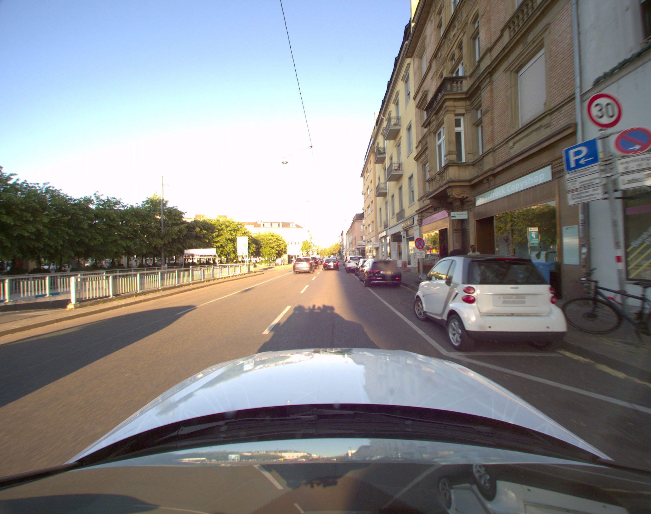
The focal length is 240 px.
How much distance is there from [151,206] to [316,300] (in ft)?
86.1

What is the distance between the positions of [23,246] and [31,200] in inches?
126

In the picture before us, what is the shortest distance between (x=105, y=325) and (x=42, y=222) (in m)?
17.3

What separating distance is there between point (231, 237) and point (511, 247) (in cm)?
3304

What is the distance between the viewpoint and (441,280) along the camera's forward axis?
467 centimetres

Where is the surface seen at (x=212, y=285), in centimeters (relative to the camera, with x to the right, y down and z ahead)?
(-773, 197, 1605)

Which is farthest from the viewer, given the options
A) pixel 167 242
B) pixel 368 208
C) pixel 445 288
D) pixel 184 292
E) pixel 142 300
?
pixel 368 208

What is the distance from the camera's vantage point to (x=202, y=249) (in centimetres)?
2751

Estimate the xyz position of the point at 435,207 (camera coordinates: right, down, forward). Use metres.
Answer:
(5.54, -2.48, 12.81)

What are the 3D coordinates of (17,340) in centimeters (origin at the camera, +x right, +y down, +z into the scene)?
(-695, 186, 542)

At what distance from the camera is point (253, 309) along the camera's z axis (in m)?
7.50

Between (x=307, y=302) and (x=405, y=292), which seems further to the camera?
(x=405, y=292)

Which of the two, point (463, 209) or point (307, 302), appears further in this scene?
point (463, 209)

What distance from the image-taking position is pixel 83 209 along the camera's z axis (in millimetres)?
20367

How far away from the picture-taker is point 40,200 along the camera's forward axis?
17.0 metres

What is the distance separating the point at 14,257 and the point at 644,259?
2871 cm

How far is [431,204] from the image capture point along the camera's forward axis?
1273 centimetres

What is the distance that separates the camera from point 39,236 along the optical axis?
16915 millimetres

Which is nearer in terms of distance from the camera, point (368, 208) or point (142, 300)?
point (142, 300)

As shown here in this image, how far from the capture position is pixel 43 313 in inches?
348

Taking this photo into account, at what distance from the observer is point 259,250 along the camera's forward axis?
4742 cm

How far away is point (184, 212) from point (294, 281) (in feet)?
67.1

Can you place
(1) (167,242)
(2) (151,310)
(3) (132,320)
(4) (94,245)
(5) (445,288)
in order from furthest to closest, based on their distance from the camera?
1. (1) (167,242)
2. (4) (94,245)
3. (2) (151,310)
4. (3) (132,320)
5. (5) (445,288)
